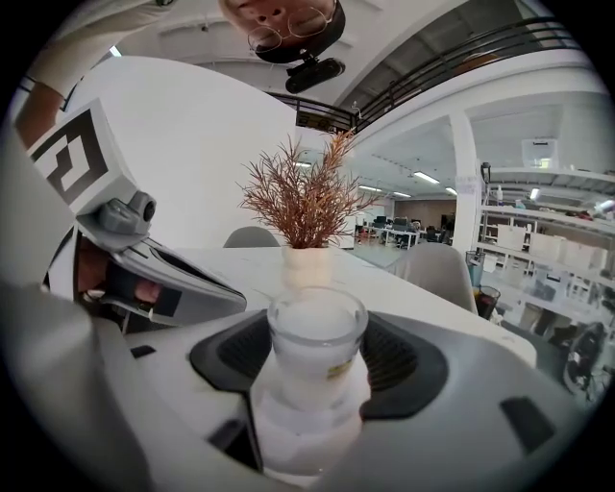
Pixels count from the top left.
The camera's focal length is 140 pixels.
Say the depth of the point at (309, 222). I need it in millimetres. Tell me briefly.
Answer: The depth of the point at (309, 222) is 233 mm.
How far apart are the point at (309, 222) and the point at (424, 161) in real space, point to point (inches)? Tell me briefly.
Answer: The Euclidean distance from the point at (309, 222) to the point at (424, 161) measures 190.0 in.
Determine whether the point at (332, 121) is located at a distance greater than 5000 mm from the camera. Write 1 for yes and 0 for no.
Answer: 0
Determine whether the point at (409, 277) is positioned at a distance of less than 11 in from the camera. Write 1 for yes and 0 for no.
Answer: 0
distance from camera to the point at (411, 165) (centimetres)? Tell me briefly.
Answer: Seen from the camera, the point at (411, 165) lies at a depth of 354.2 cm.
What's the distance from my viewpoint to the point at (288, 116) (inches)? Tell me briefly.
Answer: The z-distance from the camera to the point at (288, 116) is 49.2 in.
